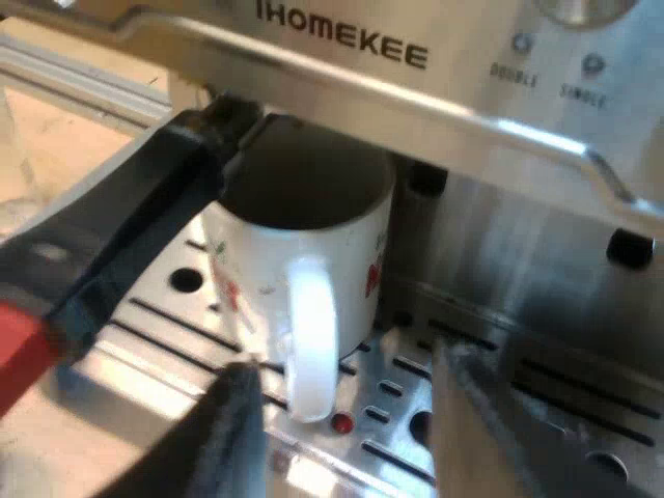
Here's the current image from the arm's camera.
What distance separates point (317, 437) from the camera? 29.9cm
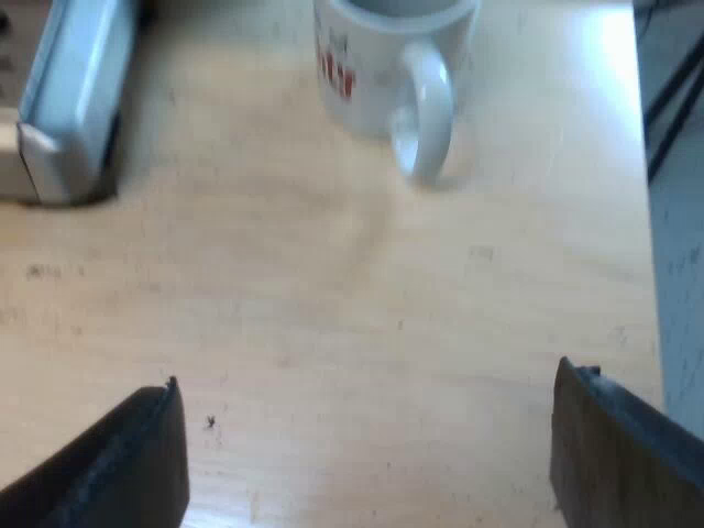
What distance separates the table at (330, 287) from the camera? 35.9cm
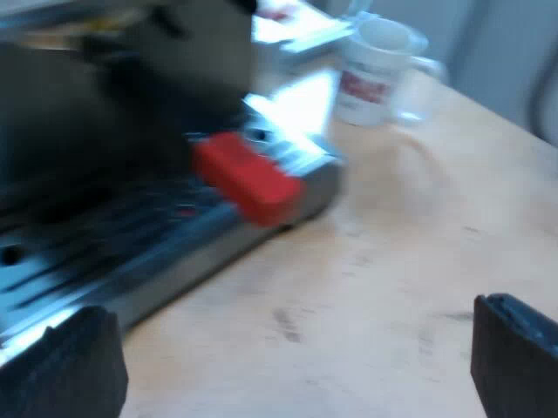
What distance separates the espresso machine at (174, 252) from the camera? 36.6cm
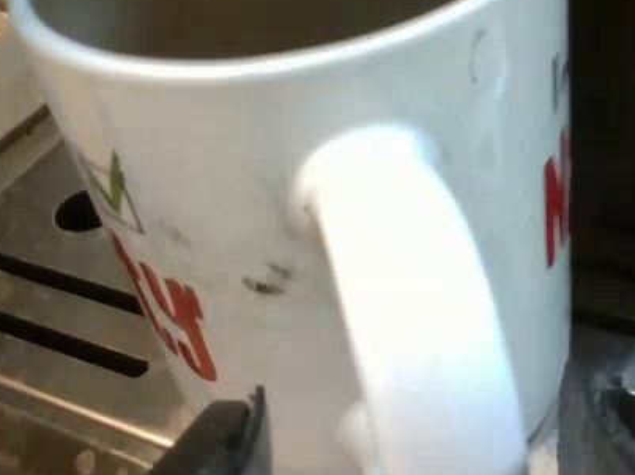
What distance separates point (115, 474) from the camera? 20.9cm
